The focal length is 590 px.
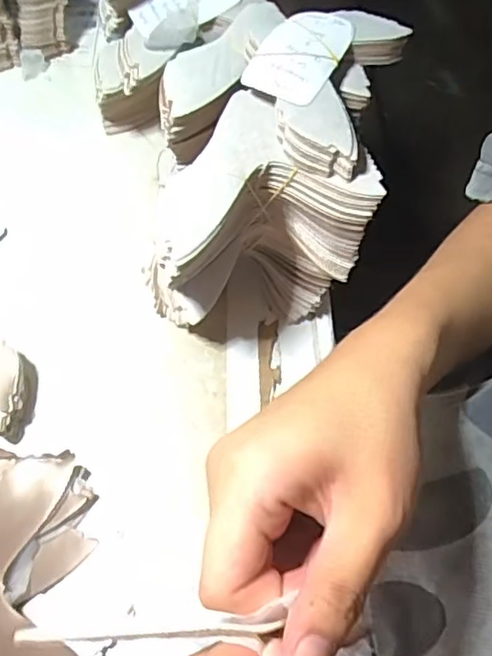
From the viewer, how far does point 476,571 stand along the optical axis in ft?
0.954

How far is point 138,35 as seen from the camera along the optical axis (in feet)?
1.640

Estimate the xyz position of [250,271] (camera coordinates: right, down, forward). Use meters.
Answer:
(0.004, -0.053, 0.544)

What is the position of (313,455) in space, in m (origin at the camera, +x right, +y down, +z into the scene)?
(0.025, 0.047, 0.225)

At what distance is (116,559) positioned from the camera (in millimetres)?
454

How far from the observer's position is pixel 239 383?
51.6cm

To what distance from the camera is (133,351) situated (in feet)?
1.719

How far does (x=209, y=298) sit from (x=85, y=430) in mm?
152

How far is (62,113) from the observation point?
2.021 feet

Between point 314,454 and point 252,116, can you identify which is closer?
point 314,454

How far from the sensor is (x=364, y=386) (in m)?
0.243

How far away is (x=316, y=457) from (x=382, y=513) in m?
0.030

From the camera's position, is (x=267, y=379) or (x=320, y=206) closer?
(x=320, y=206)

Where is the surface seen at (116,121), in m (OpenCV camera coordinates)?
(-0.134, -0.214, 0.596)

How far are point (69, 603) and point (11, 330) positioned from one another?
224mm

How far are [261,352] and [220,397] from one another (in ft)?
0.179

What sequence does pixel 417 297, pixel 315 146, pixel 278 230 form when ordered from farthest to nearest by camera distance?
pixel 278 230
pixel 315 146
pixel 417 297

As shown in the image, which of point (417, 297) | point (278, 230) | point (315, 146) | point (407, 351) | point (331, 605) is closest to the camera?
point (331, 605)

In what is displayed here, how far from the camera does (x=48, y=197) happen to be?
1.881 feet

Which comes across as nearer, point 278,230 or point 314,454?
point 314,454

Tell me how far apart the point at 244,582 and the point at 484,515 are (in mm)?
136

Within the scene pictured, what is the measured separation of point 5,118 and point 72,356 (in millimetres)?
283

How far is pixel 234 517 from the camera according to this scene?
220 millimetres
